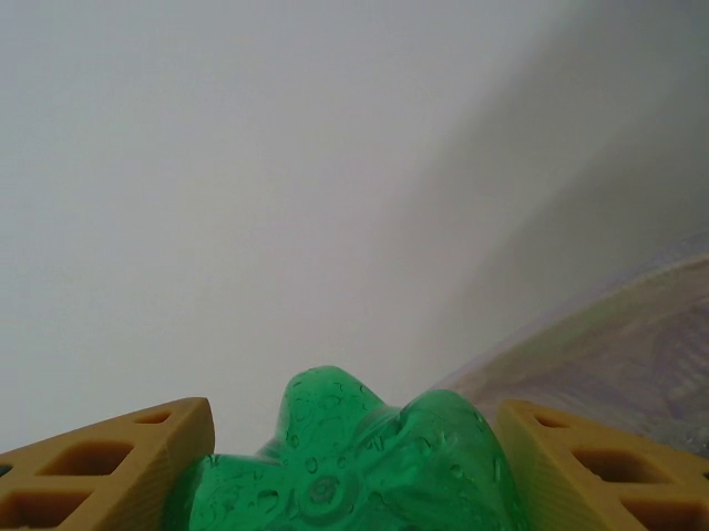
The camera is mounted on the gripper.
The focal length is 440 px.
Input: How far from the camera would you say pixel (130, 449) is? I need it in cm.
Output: 7.1 cm
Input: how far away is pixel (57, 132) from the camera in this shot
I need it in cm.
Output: 33.7 cm
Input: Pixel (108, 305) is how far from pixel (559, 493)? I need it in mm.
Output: 437 mm
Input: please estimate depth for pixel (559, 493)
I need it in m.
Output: 0.070 m
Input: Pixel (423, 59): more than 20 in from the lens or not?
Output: no
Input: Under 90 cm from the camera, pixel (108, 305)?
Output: yes
